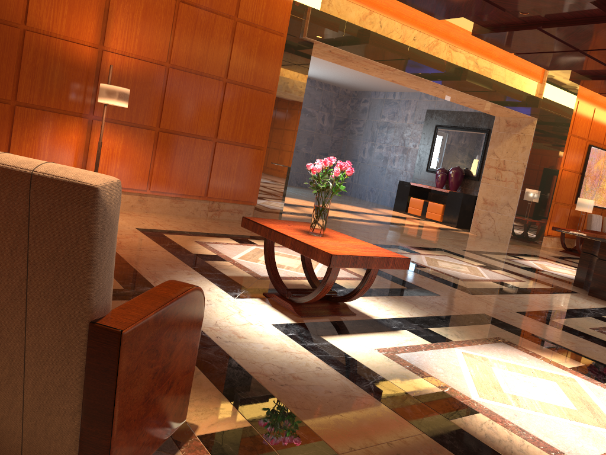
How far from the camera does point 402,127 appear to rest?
1572 centimetres

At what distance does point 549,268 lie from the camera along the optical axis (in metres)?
8.65

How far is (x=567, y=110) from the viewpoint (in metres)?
11.7

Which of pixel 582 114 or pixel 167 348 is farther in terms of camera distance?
pixel 582 114

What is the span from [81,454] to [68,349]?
1.03ft

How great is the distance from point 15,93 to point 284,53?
11.5 ft

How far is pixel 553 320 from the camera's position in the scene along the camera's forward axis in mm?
4968

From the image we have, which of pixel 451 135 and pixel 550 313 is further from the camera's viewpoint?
pixel 451 135

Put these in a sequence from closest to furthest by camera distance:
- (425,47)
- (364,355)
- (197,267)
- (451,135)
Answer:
(364,355)
(197,267)
(425,47)
(451,135)

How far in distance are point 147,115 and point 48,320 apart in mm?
5357

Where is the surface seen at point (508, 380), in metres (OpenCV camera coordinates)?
(1.25, 1.05, 3.18)

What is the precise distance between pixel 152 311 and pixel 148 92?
17.6 ft

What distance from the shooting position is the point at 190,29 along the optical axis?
6.56 metres

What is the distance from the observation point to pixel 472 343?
378 cm

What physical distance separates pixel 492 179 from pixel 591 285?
17.8 ft

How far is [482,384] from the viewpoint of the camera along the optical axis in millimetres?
3029

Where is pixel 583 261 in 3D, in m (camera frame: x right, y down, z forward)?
(3.87, 0.76, 7.22)

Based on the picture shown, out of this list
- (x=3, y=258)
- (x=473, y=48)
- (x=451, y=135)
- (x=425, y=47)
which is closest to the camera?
(x=3, y=258)

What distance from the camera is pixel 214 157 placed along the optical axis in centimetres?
707

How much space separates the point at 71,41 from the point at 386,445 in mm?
5474

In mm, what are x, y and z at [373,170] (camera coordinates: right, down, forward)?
(2231, -1121, 16547)

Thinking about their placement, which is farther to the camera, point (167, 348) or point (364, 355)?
point (364, 355)

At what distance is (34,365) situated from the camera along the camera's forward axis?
1482mm
